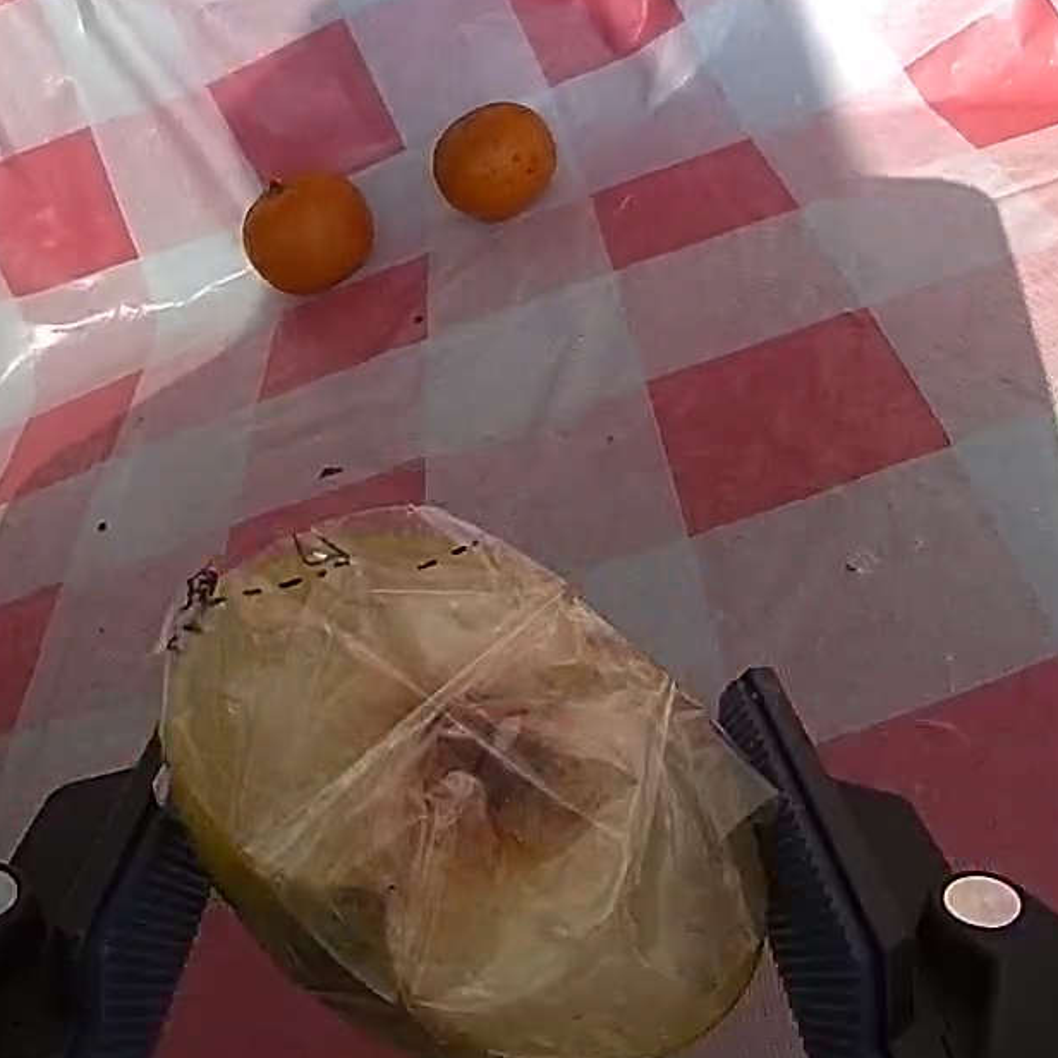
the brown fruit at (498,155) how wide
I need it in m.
0.041 metres or so.

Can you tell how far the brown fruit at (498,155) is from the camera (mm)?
Roughly 334 millimetres from the viewpoint.

